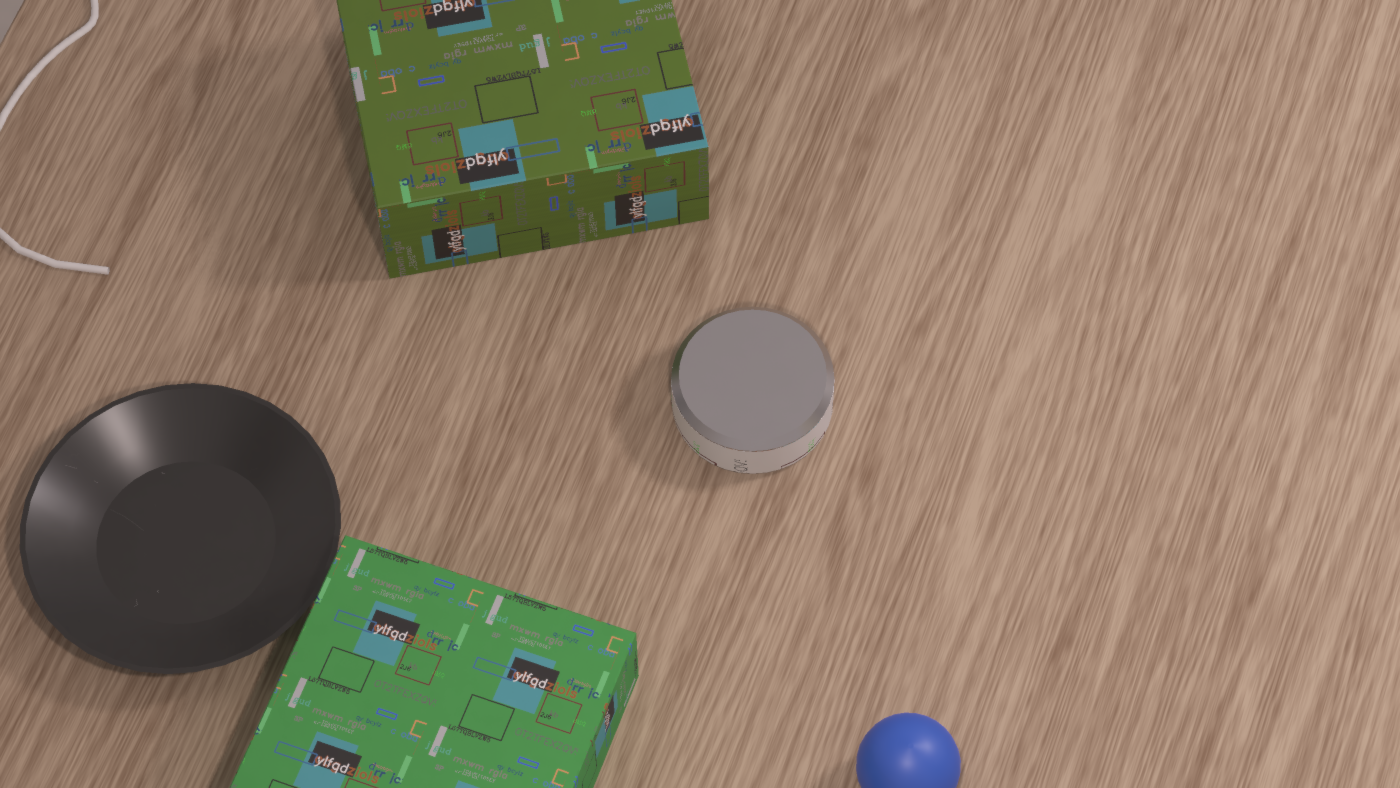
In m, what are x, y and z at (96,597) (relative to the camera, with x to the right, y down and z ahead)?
(-0.309, 0.104, 1.745)

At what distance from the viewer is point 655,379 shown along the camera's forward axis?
5.940 feet

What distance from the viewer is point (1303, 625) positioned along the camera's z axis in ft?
5.716

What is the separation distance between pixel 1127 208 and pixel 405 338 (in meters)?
0.398

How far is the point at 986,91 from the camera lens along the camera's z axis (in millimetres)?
1893

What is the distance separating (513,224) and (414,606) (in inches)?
9.34

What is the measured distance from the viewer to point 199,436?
5.858 feet

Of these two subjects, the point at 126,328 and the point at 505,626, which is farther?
the point at 126,328

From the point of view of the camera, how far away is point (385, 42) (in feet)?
5.970

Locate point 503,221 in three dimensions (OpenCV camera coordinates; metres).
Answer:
(-0.104, -0.092, 1.812)

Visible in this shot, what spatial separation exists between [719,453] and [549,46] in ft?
0.786

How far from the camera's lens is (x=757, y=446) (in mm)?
1755

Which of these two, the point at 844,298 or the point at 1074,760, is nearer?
the point at 1074,760

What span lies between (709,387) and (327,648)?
245mm

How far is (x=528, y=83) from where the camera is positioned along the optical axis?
5.929 feet

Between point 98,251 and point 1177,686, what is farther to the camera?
point 98,251

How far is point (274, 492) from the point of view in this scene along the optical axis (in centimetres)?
177.4

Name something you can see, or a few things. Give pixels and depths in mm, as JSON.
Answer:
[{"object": "plate", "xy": [180, 528], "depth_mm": 1768}, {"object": "can", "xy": [752, 390], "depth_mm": 1768}]
